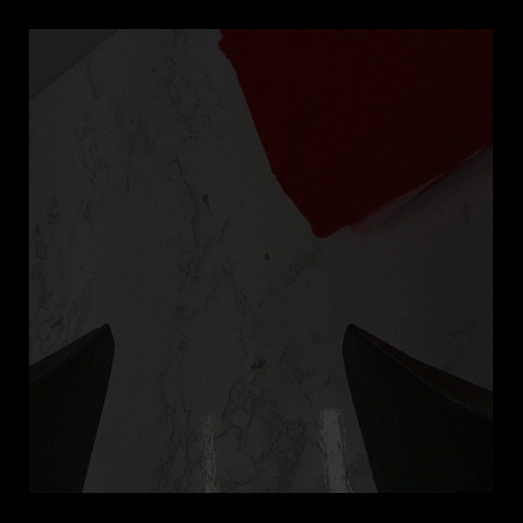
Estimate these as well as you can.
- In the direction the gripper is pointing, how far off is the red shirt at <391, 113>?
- 12.7 centimetres
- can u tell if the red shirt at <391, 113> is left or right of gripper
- Right
